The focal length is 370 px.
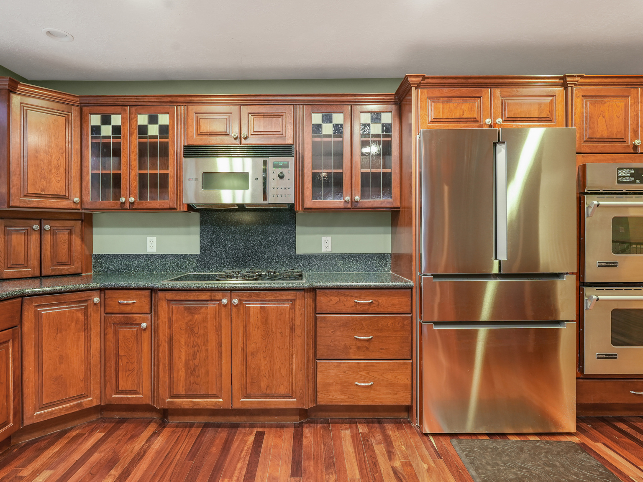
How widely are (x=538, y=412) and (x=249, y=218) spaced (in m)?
2.24

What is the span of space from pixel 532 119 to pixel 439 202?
0.83 m

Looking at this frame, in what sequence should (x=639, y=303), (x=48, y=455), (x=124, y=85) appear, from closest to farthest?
(x=48, y=455)
(x=639, y=303)
(x=124, y=85)

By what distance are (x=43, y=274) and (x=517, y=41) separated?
352 centimetres

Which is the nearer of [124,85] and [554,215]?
[554,215]

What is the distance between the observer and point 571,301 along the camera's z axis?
2.19 meters

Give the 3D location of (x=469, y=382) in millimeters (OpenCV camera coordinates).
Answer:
(841, 816, 2164)

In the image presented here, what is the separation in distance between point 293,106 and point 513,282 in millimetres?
1772

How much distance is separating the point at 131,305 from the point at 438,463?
1936 millimetres

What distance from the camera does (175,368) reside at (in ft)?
7.26

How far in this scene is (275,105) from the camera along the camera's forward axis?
253cm

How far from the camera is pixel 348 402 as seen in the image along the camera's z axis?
2265 mm

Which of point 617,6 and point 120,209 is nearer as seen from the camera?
point 617,6

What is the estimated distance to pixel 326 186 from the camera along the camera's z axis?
8.35 feet

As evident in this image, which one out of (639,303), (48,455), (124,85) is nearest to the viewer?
(48,455)

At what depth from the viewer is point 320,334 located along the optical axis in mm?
2270

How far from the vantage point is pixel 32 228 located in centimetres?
245

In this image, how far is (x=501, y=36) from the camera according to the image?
7.56 feet

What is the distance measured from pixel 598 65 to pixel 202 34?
2.76 meters

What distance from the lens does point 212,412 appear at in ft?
7.52

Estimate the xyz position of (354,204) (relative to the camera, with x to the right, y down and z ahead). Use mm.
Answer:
(223, -251, 2560)

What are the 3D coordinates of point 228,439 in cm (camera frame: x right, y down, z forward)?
(-54, 114, 209)

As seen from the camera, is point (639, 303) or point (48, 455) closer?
point (48, 455)
